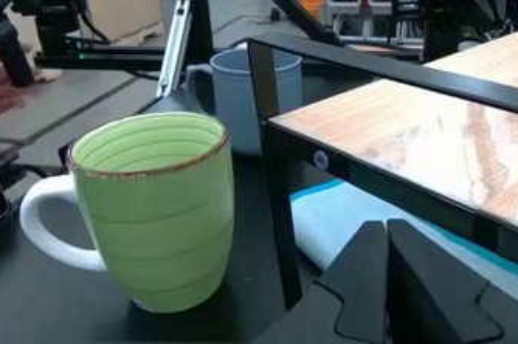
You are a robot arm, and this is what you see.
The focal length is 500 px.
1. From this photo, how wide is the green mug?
Approximately 0.117 metres
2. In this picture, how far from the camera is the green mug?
Approximately 0.258 metres
